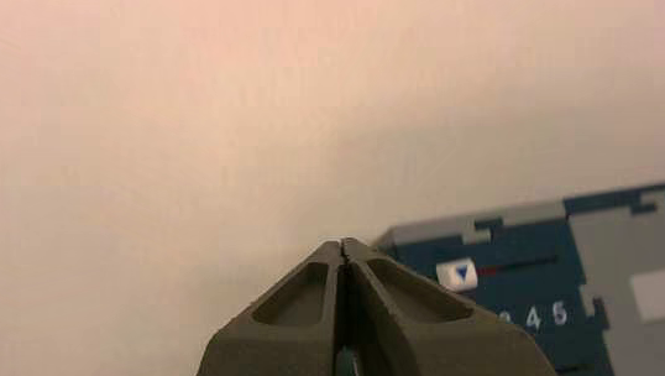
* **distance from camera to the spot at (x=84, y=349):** 340 mm.
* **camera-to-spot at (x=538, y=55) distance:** 424 mm.
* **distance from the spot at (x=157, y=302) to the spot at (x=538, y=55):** 338 mm.
